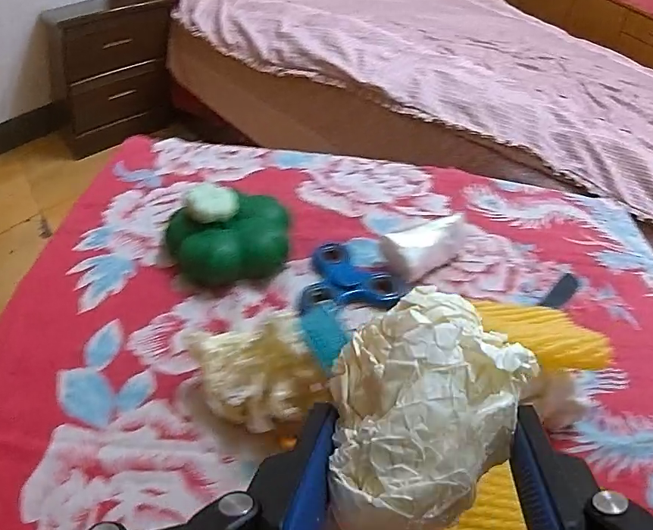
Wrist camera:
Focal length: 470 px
Range to point (529, 455)? -> roughly 8.6cm
Assess if point (432, 426) is at a larger distance from the camera than point (310, 299). -> no
Less than 260cm from the camera: is that where point (66, 163) is? -> yes
Which is closer: point (324, 117), point (563, 482)? -> point (563, 482)
So how far away from us is point (358, 147) in this picture? -> roughly 100.6cm
